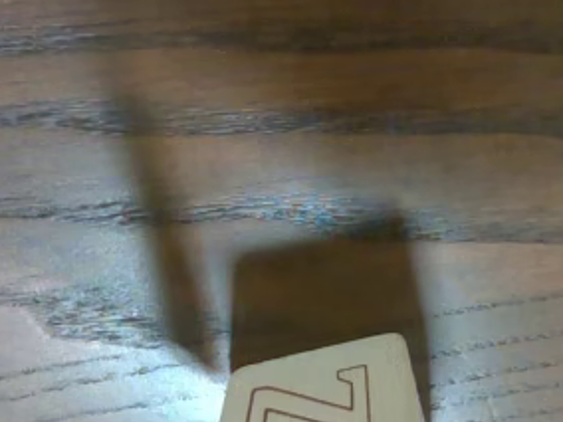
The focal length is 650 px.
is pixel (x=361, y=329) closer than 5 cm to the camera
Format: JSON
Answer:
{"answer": false}
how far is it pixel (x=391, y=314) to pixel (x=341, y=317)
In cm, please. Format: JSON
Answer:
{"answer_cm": 0.8}
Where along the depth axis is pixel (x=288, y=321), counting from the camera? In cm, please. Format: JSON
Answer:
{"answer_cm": 10.7}
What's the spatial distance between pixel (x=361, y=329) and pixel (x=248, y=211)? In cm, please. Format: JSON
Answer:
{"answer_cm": 2.7}
